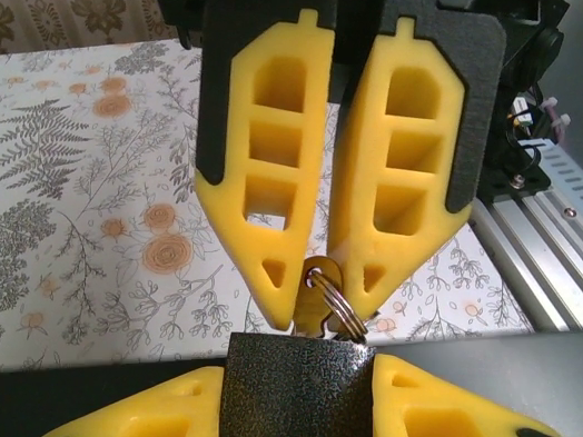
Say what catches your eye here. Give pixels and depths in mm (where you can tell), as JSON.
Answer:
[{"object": "small dark padlock", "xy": [297, 415], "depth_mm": 82}, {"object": "ring", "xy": [335, 303]}]

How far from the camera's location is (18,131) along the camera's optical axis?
1.434 ft

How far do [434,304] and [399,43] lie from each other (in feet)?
0.884

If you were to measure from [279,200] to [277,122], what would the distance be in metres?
0.018

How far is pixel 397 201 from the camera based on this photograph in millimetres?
96

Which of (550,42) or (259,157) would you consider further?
(550,42)

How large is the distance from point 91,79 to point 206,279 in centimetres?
31.7

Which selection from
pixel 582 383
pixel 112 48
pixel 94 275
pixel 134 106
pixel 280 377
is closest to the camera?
pixel 280 377

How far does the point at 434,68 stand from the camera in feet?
0.291

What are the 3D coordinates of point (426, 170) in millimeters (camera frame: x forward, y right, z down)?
(94, 29, -10)

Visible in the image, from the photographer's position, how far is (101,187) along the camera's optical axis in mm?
391

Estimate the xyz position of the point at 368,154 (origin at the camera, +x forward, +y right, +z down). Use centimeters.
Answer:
(9.0, 1.6, -1.3)

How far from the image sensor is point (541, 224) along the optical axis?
0.378 m

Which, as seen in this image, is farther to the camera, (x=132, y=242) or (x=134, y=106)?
(x=134, y=106)

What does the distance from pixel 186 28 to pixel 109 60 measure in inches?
18.53

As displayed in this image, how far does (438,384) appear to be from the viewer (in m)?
0.079

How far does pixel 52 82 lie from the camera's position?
494mm

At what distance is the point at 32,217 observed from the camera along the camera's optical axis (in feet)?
1.200
